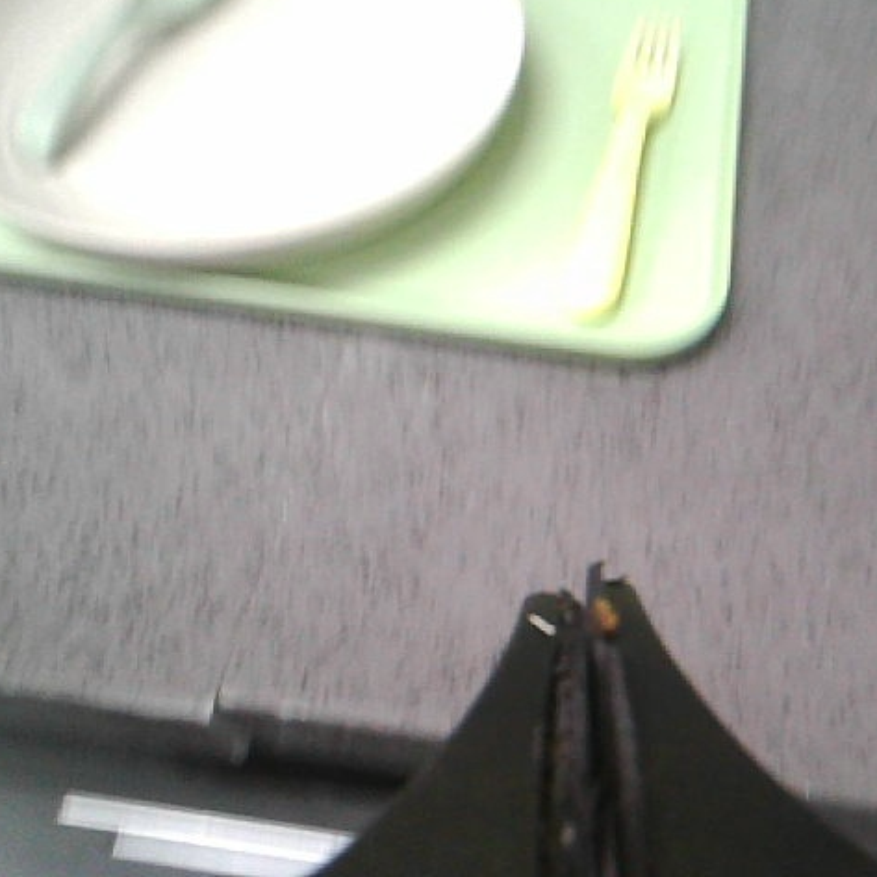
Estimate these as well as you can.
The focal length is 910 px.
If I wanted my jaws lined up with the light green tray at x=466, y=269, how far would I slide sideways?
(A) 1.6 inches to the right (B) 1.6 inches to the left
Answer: B
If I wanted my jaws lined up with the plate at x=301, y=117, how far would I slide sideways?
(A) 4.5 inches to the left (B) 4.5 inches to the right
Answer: A
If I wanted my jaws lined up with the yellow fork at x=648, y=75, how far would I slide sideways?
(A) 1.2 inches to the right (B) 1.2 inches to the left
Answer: A
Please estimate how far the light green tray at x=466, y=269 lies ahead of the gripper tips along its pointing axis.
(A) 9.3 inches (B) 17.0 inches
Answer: A
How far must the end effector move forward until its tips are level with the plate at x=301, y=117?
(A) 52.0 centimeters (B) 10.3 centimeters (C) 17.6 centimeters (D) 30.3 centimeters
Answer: D
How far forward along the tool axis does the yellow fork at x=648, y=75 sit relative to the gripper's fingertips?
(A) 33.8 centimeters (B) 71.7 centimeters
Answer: A
